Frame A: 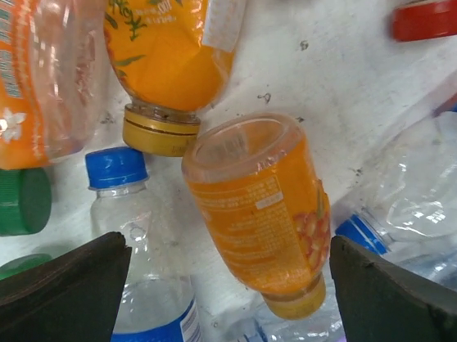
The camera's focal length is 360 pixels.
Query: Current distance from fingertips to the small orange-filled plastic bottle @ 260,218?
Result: 2.0 cm.
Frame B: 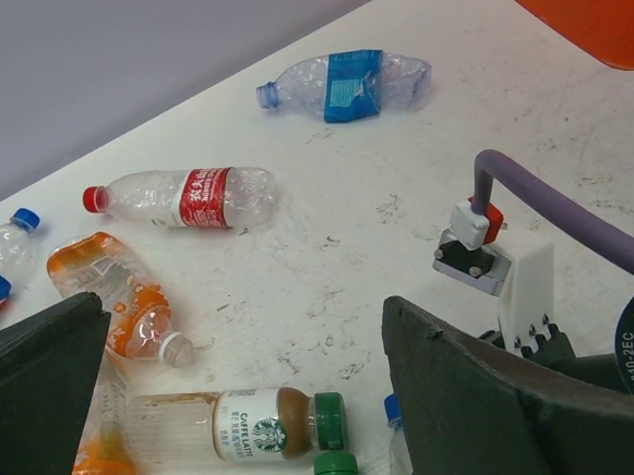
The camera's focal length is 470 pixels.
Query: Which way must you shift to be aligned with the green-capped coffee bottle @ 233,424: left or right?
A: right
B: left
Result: B
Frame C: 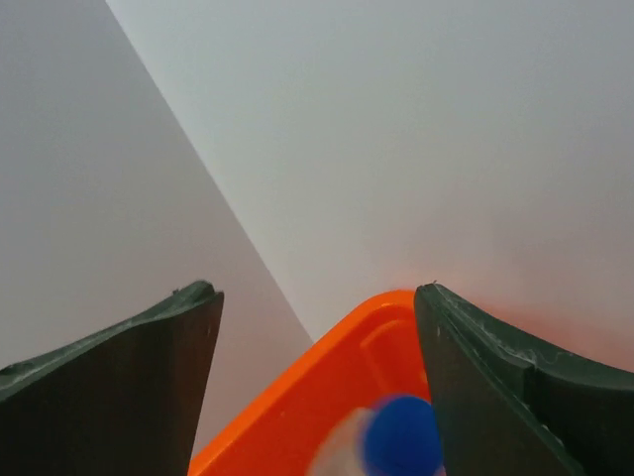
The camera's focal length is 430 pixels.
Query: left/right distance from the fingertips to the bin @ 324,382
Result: Right: 0.3 cm.
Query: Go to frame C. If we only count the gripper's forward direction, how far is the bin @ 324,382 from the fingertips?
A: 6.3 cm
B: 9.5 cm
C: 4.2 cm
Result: A
